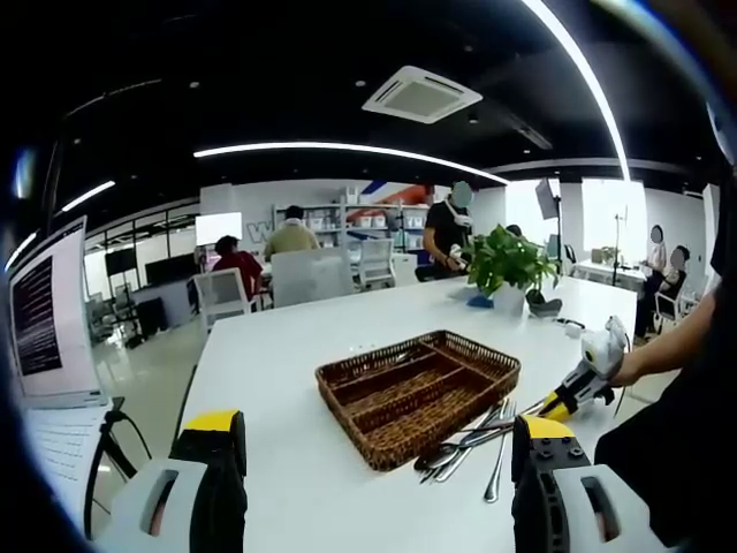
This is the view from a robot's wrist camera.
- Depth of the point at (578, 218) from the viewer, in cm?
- Roughly 339.9 centimeters
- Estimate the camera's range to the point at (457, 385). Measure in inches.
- Roughly 17.3 inches
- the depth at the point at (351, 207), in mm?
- Roughly 4439 millimeters
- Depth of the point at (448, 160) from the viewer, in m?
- Roughly 4.017 meters
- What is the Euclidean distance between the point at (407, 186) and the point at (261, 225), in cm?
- Roughly 317.1 centimeters
